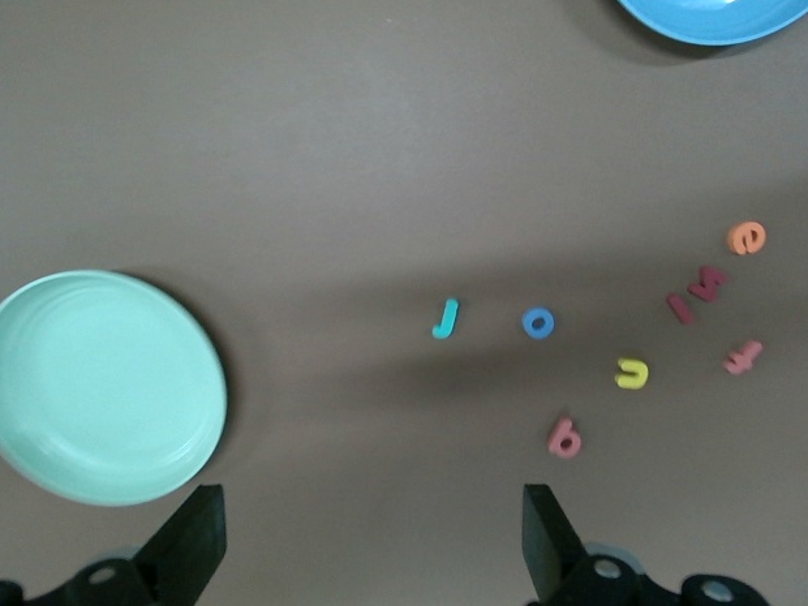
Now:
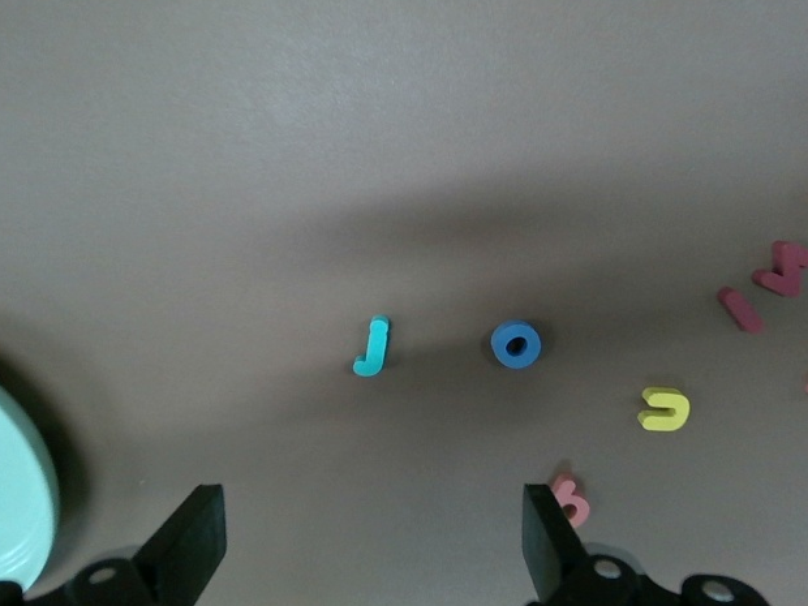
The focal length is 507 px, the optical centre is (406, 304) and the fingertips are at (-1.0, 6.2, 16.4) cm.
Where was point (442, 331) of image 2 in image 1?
[491, 310]
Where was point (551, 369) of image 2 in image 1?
[560, 340]
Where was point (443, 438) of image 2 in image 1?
[486, 385]
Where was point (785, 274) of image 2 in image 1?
[706, 287]
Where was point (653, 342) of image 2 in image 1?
[625, 326]
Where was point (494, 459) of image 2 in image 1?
[518, 403]
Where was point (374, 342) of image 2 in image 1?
[447, 315]
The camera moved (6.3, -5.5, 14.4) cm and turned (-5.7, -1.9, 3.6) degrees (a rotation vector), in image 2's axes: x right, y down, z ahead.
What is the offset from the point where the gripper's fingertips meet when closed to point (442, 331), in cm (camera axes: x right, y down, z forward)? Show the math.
Match in image 1: (491, 310)
Lens distortion: small
With the camera's turn undone = (491, 310) rotated by (5.7, 1.9, -3.6) degrees = (507, 253)
Disparity in y = 253 − 331 = -78 px
Pixels from centre = 253 − 304 = -51 px
Depth = (focal length × move down − pixels from centre × move ahead) / disparity = (507 × (-5.5) − (-51) × 14.4) / (-78) = (-2788.5 − (-734.4)) / (-78) = -2054.1 / (-78) = 26.3 cm
Right of the camera = (x − centre x) × depth / focal length = (442 − 406) × 26.3 / 507 = 1.9 cm
Down from the camera = (y − centre y) × depth / focal length = (331 − 304) × 26.3 / 507 = 1.4 cm
From the fingertips = (right, down, depth) − fingertips = (1.9, 1.4, 26.3) − (-1.0, 6.2, 16.4) = (2.9, -4.8, 9.9) cm
Between the fingers? no
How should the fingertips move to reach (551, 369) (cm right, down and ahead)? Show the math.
Match in image 1: (560, 340)
Lens distortion: small
With the camera's turn undone = (560, 340) rotated by (5.7, 1.9, -3.6) degrees = (579, 279)
Disparity in y = 279 − 369 = -90 px
Pixels from centre = 279 − 304 = -25 px
Depth = (focal length × move down − pixels from centre × move ahead) / disparity = (507 × (-5.5) − (-25) × 14.4) / (-90) = (-2788.5 − (-360)) / (-90) = -2428.5 / (-90) = 27.0 cm
Right of the camera = (x − centre x) × depth / focal length = (551 − 406) × 27.0 / 507 = 7.7 cm
Down from the camera = (y − centre y) × depth / focal length = (369 − 304) × 27.0 / 507 = 3.5 cm
From the fingertips = (right, down, depth) − fingertips = (7.7, 3.5, 27.0) − (-1.0, 6.2, 16.4) = (8.7, -2.7, 10.6) cm
Between the fingers? no
